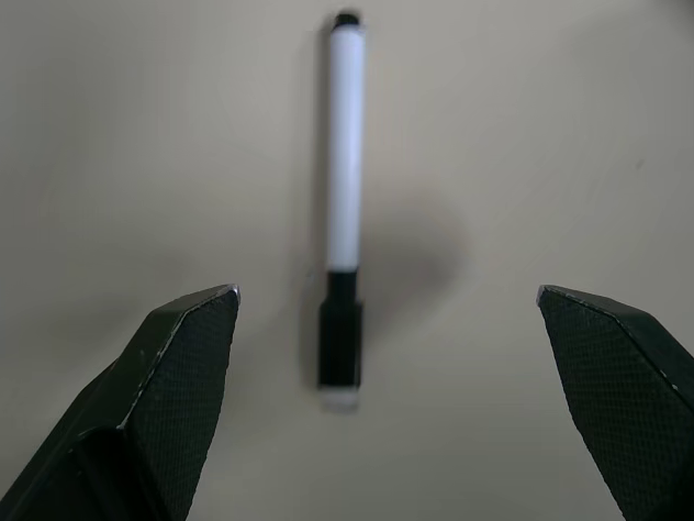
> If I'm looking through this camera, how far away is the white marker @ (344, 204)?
0.120 metres.
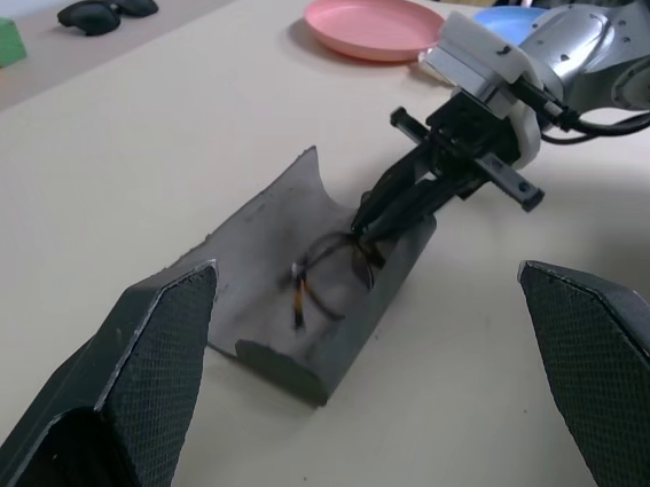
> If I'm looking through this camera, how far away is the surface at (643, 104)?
0.281 metres.
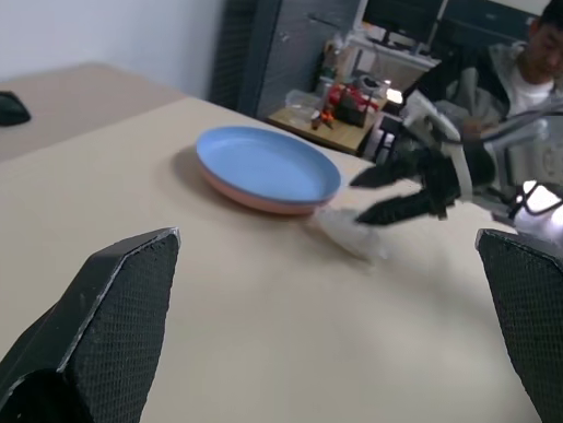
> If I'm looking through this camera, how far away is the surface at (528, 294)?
0.079 metres.
